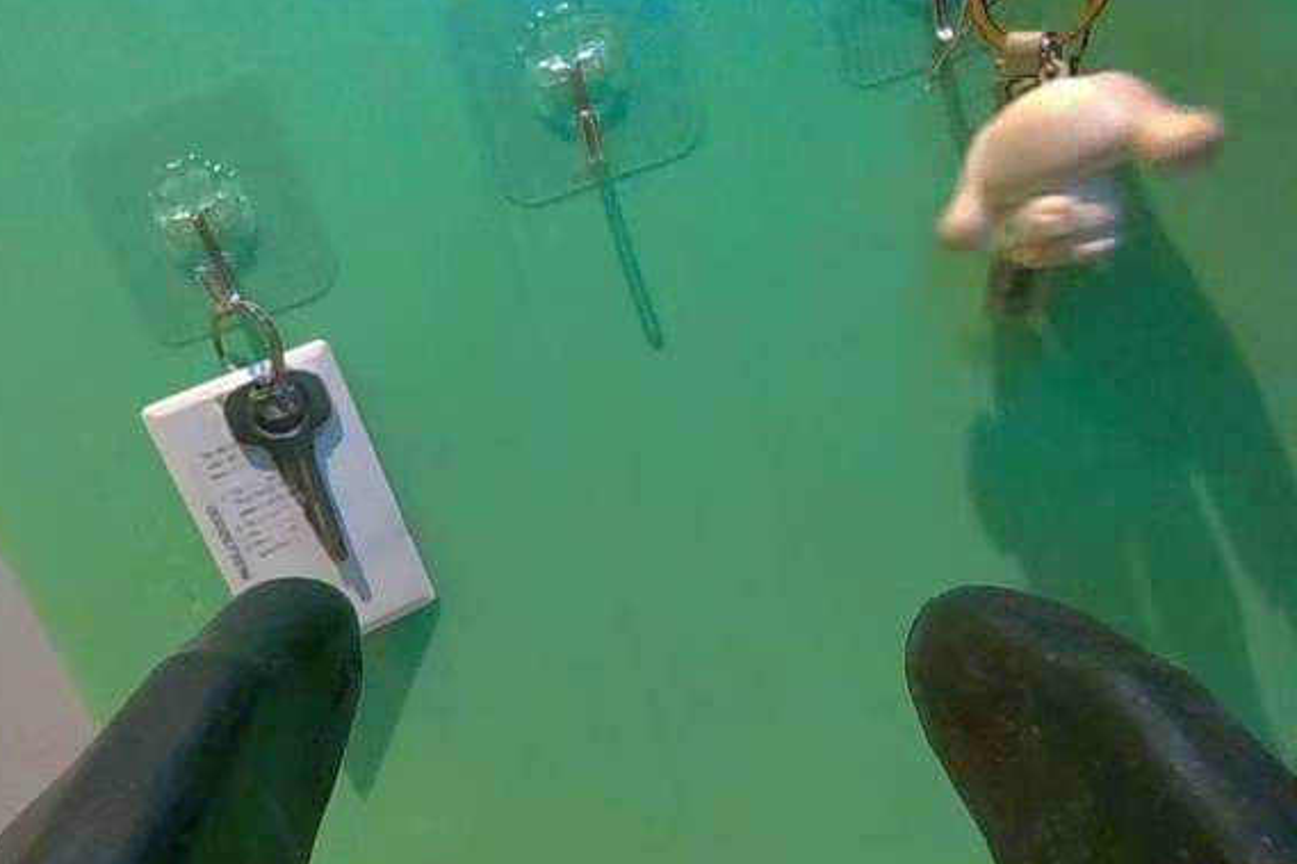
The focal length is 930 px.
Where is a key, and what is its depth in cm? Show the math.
Position in the image: (276, 418)
Endpoints: (271, 388), (326, 553)
Size in pixels = sqrt((326 - 271)^2 + (553 - 388)^2) = 174 px
Actual size: about 4.6 cm
Depth = focal length * actual size / size in pixels = 930 * 4.6 / 174 = 24.6 cm
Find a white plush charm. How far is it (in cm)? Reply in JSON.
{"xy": [1036, 199], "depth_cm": 20.9}
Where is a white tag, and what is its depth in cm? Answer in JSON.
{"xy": [251, 520], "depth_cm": 24.3}
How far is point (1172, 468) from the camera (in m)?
0.268
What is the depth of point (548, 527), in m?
0.264
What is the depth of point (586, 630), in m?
0.277
